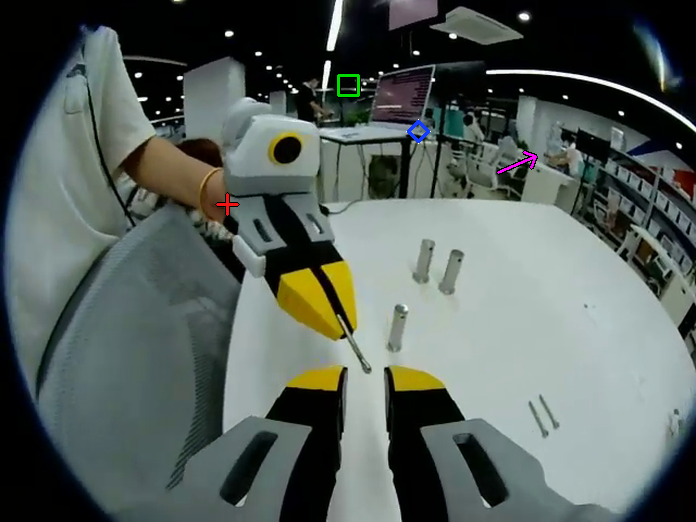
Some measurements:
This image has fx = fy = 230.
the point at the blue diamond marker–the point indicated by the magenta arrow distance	5.75 meters
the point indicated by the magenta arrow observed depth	3.89 meters
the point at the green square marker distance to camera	4.32 meters
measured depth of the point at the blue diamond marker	0.58 meters
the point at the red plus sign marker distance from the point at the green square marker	6.01 meters
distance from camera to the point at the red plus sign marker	0.15 meters
